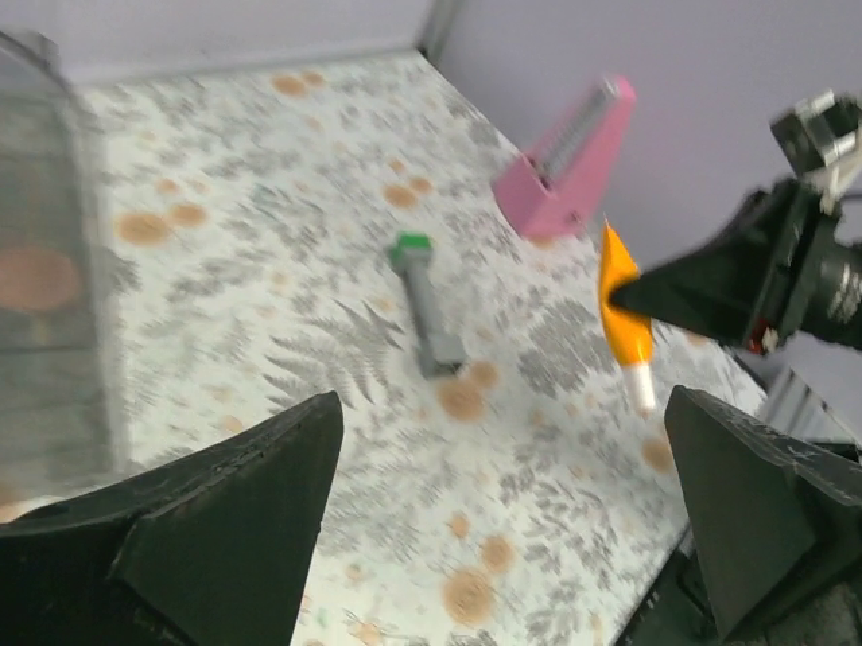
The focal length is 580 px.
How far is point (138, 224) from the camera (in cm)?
49.8
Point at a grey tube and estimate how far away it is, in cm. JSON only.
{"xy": [423, 303], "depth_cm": 55.9}
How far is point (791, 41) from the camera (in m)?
0.65
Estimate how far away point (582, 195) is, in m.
0.71
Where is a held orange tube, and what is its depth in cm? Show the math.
Position in the image: (624, 316)
Opposite edges: (603, 229), (648, 413)
Span in the image = sqrt((648 - 603)^2 + (413 - 229)^2) = 189 px
Physical span ≈ 11.5 cm
Depth = focal length * physical span / span in the image = 580 * 11.5 / 189 = 35.3 cm
